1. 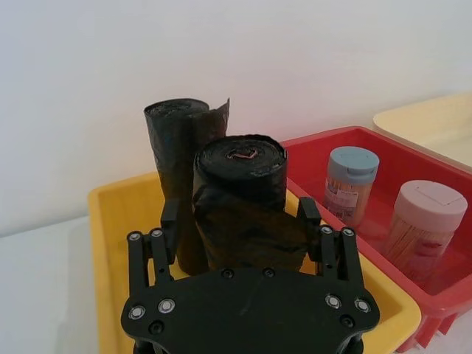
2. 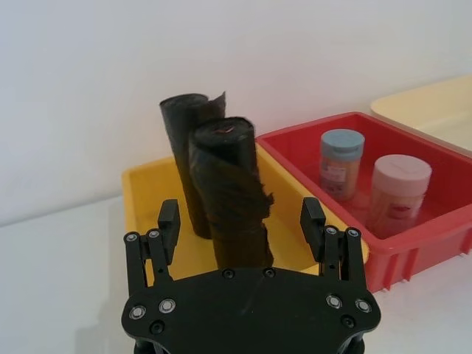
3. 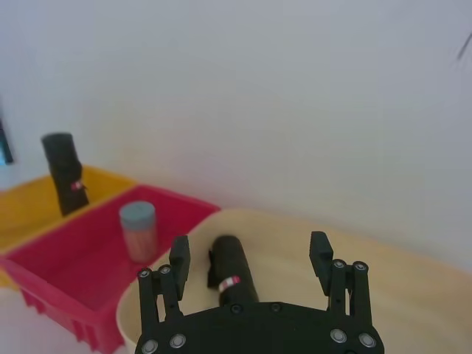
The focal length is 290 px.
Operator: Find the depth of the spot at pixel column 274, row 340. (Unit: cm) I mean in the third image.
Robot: 9.5 centimeters
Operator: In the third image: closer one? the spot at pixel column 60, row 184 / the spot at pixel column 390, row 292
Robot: The spot at pixel column 390, row 292
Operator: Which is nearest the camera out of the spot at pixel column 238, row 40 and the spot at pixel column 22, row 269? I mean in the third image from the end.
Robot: The spot at pixel column 22, row 269
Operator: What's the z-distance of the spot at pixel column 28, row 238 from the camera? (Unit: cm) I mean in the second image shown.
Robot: 37.2 centimeters
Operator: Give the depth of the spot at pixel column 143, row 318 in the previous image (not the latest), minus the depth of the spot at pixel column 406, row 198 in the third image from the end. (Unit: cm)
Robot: -15.5 centimeters
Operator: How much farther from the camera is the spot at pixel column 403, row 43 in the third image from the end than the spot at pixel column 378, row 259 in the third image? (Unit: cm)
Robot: 11.0 centimeters
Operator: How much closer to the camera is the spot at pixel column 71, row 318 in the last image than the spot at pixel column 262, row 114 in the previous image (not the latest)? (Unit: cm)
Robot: 19.7 centimeters
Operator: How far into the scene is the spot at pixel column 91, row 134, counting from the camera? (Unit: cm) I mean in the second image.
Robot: 37.1 centimeters
